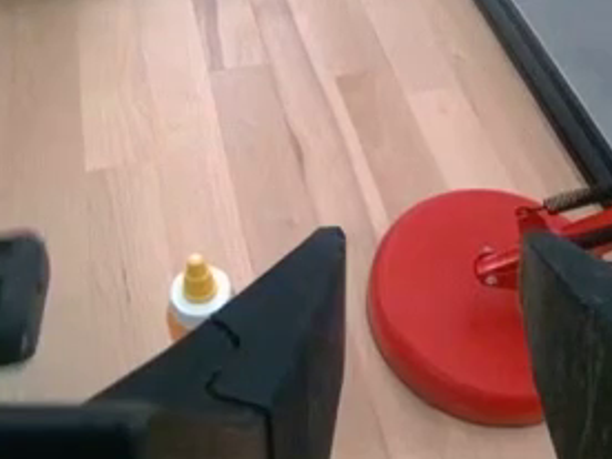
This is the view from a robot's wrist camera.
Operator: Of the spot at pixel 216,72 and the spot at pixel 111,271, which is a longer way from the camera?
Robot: I'd go with the spot at pixel 216,72.
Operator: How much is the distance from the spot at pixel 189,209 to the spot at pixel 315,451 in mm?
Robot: Best guess: 403 millimetres.
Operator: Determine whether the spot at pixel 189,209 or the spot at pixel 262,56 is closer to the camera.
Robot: The spot at pixel 189,209 sits closer.
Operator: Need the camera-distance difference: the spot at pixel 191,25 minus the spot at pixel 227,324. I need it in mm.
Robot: 515 millimetres behind.
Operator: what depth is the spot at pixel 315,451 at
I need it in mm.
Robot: The camera is 88 millimetres from the spot at pixel 315,451.
